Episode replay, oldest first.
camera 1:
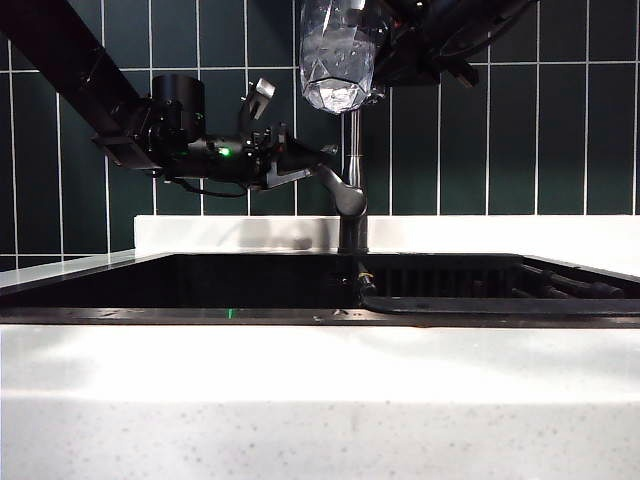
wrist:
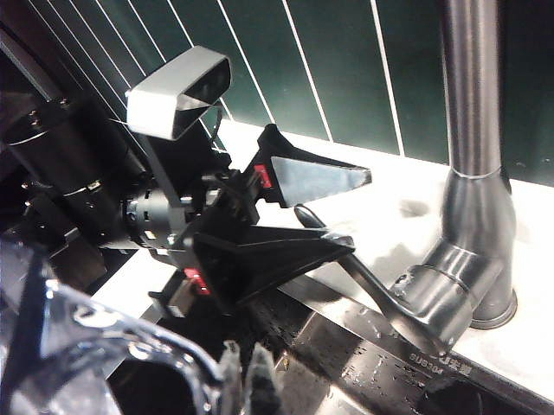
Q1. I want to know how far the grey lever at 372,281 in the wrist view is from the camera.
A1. The distance from the camera to the grey lever at 372,281 in the wrist view is 0.217 metres.

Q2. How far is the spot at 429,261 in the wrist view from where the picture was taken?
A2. The spot at 429,261 in the wrist view lies at roughly 0.231 metres from the camera.

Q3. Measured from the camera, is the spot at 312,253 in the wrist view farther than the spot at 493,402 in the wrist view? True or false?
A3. False

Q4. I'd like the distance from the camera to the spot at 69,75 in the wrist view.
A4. The distance from the camera to the spot at 69,75 in the wrist view comes out to 0.824 metres.

